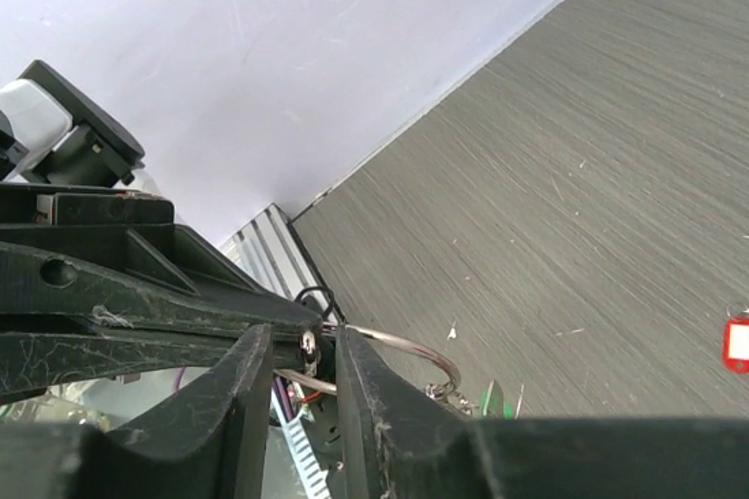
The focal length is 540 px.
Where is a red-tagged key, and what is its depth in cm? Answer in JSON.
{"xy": [741, 327], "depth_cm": 44.9}
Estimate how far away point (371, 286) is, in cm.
69.5
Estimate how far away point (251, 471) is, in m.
0.10
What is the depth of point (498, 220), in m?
0.64
